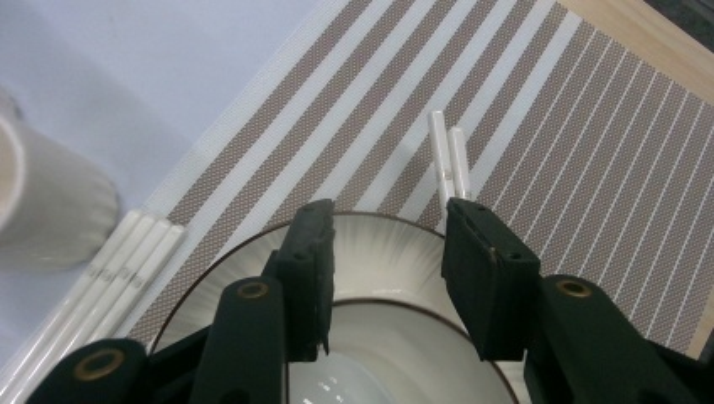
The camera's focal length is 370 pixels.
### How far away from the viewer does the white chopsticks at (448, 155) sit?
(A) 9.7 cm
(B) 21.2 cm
(B)

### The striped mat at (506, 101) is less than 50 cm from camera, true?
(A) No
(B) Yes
(B)

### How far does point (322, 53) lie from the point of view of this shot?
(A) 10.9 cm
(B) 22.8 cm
(B)

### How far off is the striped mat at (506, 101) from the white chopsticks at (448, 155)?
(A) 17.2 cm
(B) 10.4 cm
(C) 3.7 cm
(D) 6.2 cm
(D)

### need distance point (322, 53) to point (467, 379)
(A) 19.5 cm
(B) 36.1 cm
(A)

